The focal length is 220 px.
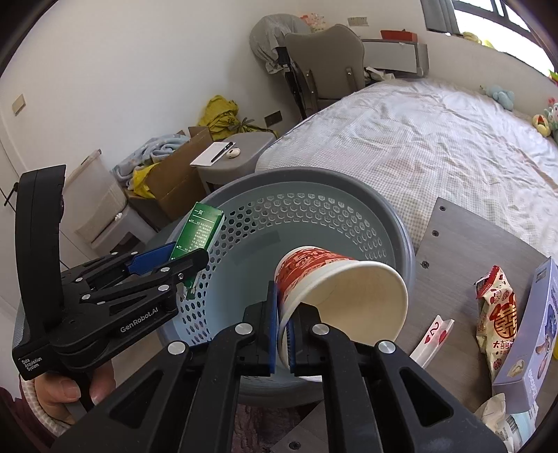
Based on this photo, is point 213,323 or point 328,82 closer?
point 213,323

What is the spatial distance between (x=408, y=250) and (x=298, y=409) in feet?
0.527

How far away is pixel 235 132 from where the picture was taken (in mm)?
1169

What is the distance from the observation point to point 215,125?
3.572 feet

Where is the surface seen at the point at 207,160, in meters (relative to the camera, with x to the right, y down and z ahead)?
(-0.286, -0.292, 0.786)

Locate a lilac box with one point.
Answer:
(534, 330)

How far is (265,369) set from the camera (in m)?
0.064

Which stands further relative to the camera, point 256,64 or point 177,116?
point 256,64

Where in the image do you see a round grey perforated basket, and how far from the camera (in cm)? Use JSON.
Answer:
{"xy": [406, 240], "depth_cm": 16.5}

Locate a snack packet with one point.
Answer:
[495, 314]

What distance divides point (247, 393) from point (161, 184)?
92.9cm

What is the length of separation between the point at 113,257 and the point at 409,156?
56.4cm

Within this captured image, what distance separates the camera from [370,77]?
0.974m

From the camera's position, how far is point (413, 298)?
15.2 cm

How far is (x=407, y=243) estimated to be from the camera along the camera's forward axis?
163 millimetres

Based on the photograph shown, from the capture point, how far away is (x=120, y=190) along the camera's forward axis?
75.8 centimetres

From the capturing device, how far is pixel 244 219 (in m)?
0.311

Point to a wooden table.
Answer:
[464, 244]

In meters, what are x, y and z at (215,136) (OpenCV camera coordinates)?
(-0.373, -0.564, 1.124)

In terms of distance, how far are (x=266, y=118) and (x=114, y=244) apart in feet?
4.332
